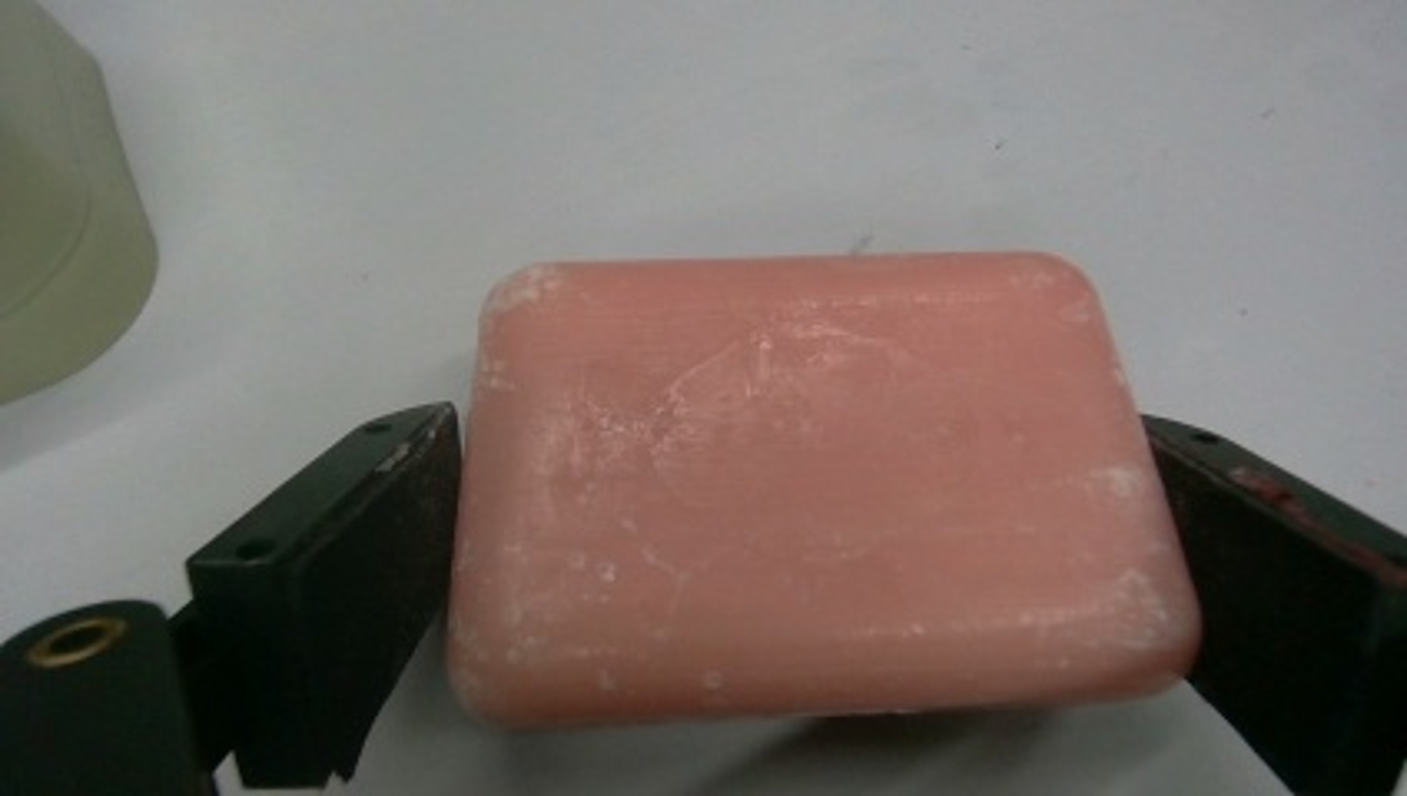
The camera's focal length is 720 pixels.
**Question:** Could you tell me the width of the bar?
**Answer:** 1.8 inches

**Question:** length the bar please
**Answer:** 2.7 inches

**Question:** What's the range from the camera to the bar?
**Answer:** 2.7 inches

